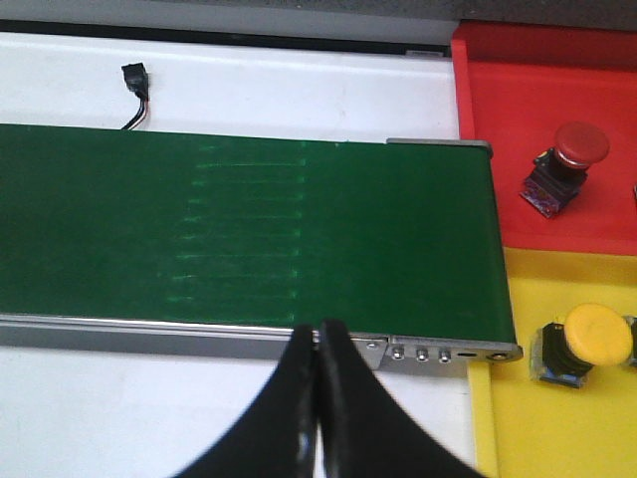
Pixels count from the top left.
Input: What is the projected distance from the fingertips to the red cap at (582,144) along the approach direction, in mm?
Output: 255 mm
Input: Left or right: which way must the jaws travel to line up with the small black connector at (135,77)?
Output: Left
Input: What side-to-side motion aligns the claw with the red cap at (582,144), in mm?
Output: 186 mm right
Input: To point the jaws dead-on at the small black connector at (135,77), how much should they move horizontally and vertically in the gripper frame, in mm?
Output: 180 mm left, then 40 mm up
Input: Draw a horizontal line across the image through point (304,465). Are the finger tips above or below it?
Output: Above
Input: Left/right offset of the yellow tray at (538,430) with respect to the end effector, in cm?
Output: 14.5 cm right
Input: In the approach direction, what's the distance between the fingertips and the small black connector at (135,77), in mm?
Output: 399 mm
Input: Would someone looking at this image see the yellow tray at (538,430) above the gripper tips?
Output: No
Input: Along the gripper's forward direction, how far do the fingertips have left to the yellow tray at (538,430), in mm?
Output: 165 mm
